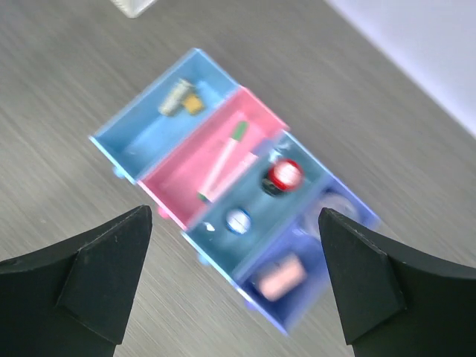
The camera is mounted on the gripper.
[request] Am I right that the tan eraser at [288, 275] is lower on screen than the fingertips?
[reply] Yes.
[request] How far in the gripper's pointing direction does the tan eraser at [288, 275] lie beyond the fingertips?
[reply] 5.2 centimetres or so.
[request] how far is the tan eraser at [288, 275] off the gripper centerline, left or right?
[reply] Roughly 6.1 centimetres to the right.
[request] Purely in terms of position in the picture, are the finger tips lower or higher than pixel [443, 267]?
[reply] In the picture, the finger tips appear higher than pixel [443, 267].
